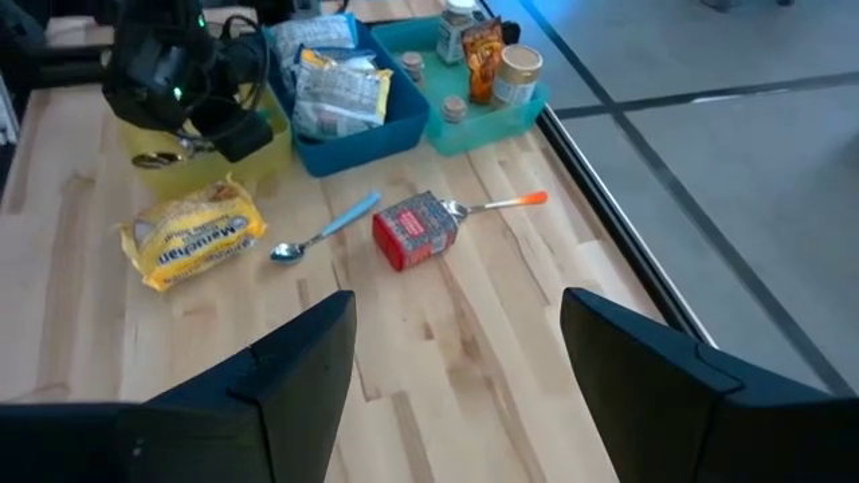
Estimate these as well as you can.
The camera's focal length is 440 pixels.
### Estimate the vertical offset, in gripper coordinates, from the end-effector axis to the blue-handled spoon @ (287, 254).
Down: 138 mm

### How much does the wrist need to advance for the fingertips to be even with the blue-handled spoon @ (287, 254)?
366 mm

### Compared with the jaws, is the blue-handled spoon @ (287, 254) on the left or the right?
Left

